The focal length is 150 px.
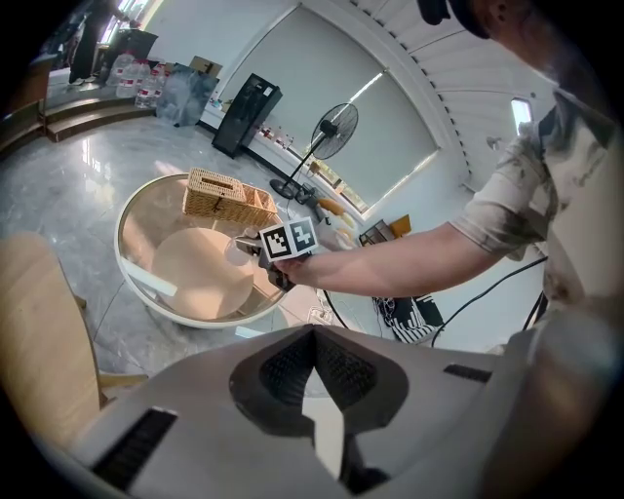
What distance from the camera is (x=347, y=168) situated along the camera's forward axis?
2497mm

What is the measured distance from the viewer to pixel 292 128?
200.2 centimetres

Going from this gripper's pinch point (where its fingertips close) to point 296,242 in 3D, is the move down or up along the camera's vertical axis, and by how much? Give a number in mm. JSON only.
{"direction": "up", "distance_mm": 68}

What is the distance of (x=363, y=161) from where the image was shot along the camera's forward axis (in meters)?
2.408

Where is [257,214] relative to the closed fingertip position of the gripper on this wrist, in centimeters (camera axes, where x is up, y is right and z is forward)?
(18.1, -20.4, 39.4)

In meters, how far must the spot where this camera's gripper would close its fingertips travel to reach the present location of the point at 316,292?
1.204

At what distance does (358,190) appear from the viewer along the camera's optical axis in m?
2.805

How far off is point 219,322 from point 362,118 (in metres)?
3.069

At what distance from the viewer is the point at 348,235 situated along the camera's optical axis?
220.4 centimetres

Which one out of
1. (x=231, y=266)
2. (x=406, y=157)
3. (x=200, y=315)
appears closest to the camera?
(x=200, y=315)

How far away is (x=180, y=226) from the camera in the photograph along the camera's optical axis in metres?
0.555

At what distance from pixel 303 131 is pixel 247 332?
2.792 metres

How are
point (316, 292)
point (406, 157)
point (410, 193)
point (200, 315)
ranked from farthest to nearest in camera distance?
1. point (410, 193)
2. point (406, 157)
3. point (316, 292)
4. point (200, 315)

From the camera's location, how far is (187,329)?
50.8 centimetres

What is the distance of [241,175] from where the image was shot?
1.611 m

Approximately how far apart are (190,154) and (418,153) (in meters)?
3.722

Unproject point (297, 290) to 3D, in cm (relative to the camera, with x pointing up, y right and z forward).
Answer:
(-32.8, -11.6, 115.3)

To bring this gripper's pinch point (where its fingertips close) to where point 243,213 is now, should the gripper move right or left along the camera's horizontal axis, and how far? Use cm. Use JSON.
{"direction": "left", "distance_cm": 24.3}

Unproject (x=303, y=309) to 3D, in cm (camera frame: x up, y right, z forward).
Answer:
(-45.1, -6.5, 107.0)

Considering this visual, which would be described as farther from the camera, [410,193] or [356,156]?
[410,193]

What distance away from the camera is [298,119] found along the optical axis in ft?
6.278

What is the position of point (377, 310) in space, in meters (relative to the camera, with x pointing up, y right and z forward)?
(-0.863, 0.937, 1.916)

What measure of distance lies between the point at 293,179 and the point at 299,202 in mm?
520

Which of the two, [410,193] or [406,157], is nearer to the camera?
[406,157]

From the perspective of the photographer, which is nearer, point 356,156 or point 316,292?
point 316,292

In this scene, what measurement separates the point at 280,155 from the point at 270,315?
2433 millimetres

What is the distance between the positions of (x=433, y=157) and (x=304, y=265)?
365.0 centimetres
